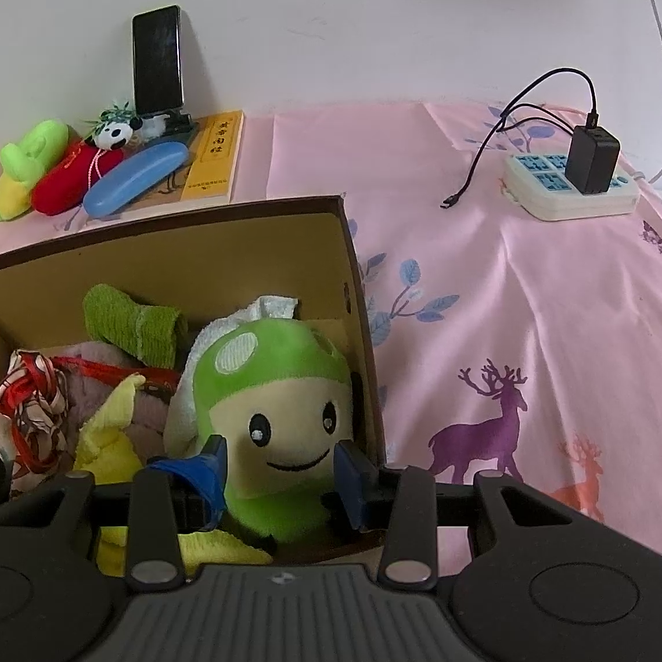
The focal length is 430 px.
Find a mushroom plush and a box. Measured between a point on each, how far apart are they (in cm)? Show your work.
Mushroom plush: pixel (273, 385), depth ≈ 18.4 cm
Box: pixel (208, 262), depth ≈ 29.4 cm
Offset across the image ≈ 8.8 cm
Depth offset = 29.4 - 18.4 = 11.0 cm
Total distance = √(offset across the image² + depth offset²) = √(8.8² + 11.0²) = 14.1 cm
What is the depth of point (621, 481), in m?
0.218
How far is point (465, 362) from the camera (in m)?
0.296
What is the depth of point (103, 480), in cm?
18.8
